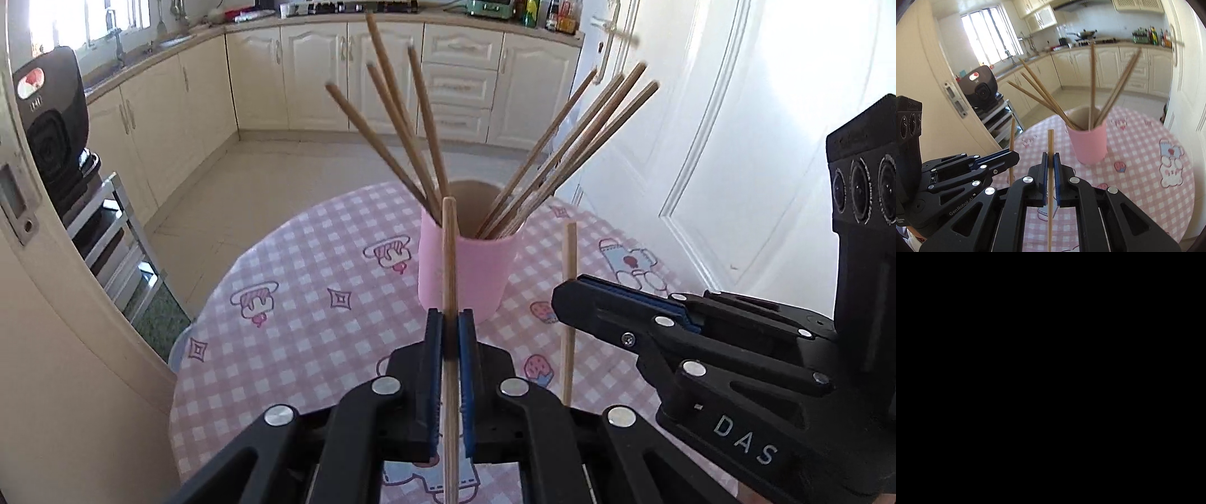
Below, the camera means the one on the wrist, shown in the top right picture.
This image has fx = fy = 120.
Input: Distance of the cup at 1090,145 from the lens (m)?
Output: 0.23
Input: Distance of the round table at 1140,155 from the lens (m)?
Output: 0.23
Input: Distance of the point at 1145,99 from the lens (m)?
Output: 1.34
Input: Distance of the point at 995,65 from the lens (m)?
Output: 1.85
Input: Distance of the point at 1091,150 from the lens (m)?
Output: 0.23
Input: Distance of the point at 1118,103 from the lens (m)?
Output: 1.50
